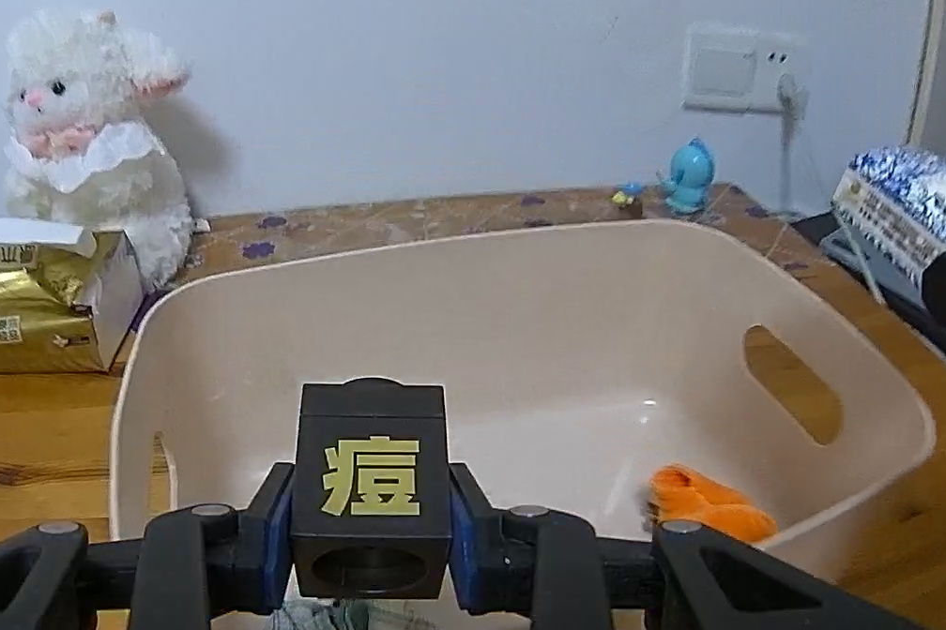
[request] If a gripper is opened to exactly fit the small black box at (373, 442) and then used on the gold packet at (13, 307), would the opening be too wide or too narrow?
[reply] Too narrow
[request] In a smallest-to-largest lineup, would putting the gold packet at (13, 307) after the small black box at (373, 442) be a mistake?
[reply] No
